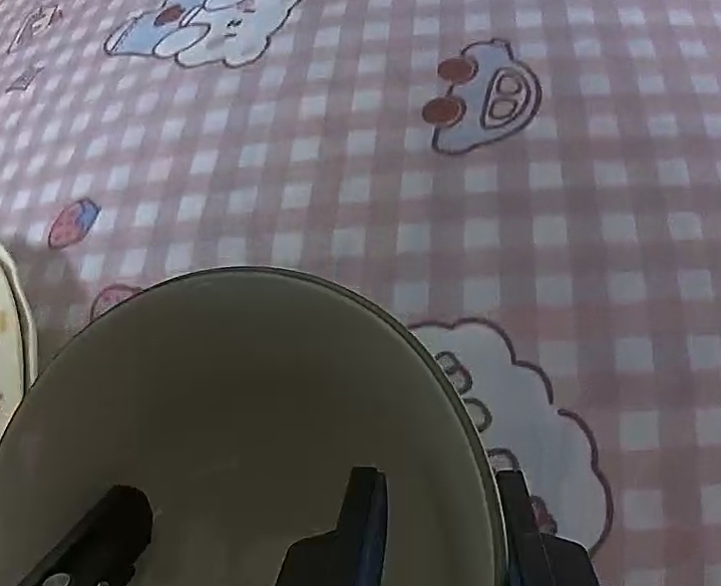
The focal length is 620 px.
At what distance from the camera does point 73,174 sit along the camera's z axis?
11.54 inches

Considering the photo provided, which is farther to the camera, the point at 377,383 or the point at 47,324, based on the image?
the point at 47,324

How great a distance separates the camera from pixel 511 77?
0.802 feet

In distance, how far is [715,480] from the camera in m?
0.154

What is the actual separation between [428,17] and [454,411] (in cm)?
23.3

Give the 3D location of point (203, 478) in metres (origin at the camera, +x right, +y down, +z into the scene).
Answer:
(-0.041, 0.047, 0.150)

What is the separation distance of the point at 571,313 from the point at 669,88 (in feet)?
0.373

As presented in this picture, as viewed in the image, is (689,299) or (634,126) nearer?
(689,299)

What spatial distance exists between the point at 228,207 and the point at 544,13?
16.8 cm

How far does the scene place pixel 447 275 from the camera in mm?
209

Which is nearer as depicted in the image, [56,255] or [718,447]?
[718,447]

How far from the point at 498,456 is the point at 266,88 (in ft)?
0.646

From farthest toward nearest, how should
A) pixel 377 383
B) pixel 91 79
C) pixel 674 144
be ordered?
pixel 91 79
pixel 674 144
pixel 377 383

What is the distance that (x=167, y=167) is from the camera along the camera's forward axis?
272 mm

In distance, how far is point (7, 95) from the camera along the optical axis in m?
0.362

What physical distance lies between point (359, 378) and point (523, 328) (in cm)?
8.8

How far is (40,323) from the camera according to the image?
252 mm

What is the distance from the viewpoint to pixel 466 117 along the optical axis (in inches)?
9.42

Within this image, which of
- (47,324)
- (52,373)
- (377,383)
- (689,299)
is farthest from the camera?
(47,324)

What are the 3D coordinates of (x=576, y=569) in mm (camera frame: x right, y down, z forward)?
(31, 41, 81)

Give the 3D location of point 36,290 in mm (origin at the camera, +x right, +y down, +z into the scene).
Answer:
(-153, -3, 262)

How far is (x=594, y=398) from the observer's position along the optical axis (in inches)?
6.92

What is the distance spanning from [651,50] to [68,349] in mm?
249
